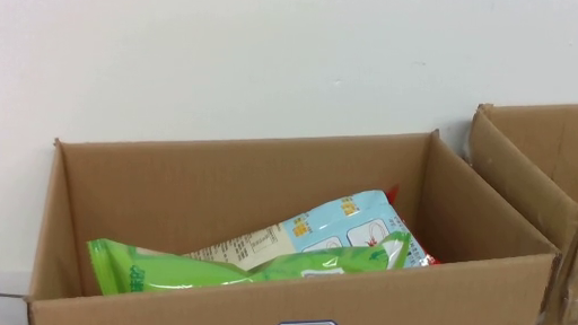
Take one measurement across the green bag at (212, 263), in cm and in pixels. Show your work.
Real size ≈ 20.1 cm
Edges: (94, 267), (406, 259)
Apparent size = √((406 − 94)² + (267 − 259)²) = 312 px
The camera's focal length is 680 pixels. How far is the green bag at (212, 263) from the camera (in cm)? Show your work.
Depth = focal length × real size / apparent size = 680 × 20.1 / 312 = 43.8 cm
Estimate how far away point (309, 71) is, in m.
0.55
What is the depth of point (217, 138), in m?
0.56
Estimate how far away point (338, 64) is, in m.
0.55
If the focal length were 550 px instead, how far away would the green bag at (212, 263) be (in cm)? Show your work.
Depth = focal length × real size / apparent size = 550 × 20.1 / 312 = 35.4 cm
